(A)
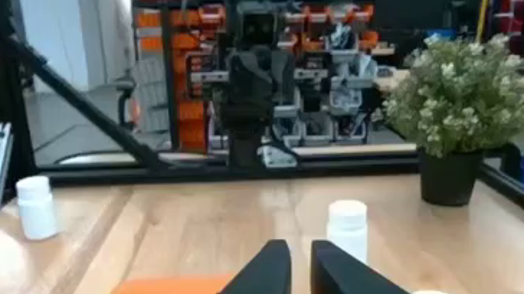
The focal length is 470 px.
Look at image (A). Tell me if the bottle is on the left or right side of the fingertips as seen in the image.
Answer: right
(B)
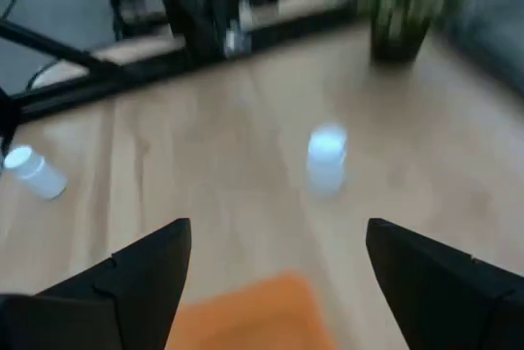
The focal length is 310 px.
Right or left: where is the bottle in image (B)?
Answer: left
